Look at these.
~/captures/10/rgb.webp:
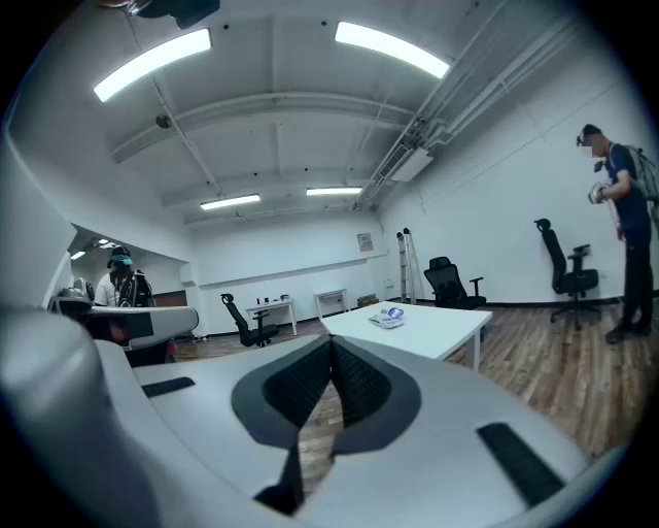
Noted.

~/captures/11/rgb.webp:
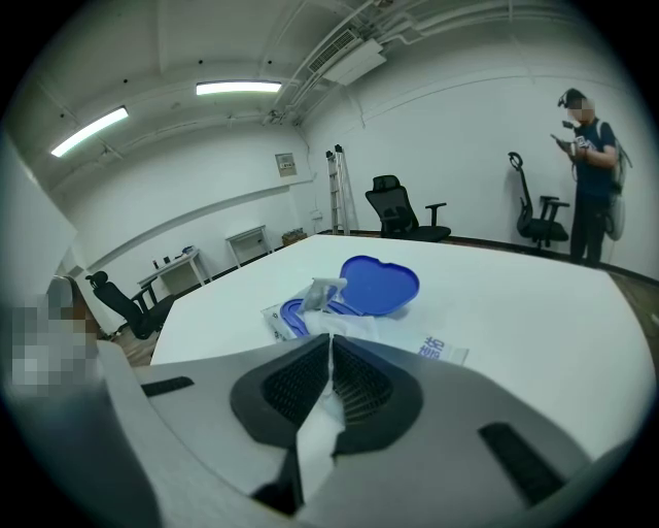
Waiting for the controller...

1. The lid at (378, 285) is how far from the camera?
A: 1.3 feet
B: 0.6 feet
B: 0.6 feet
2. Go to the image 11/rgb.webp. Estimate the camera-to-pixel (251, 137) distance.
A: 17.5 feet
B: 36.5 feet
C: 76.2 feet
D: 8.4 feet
D: 8.4 feet
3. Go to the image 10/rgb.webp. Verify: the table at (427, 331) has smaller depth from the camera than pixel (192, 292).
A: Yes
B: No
A: Yes
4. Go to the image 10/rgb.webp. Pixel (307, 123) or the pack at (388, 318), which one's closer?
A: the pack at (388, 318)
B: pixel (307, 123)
A: the pack at (388, 318)
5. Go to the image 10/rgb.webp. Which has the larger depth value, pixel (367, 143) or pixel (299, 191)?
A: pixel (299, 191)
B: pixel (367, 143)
A: pixel (299, 191)
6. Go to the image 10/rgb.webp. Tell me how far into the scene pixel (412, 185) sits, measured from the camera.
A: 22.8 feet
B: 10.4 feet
B: 10.4 feet
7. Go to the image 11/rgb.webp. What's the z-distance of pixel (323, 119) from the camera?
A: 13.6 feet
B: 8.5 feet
B: 8.5 feet
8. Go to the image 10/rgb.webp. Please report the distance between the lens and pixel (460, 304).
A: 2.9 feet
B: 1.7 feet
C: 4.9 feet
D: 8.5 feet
C: 4.9 feet
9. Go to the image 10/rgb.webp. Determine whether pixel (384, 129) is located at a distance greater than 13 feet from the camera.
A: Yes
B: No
B: No
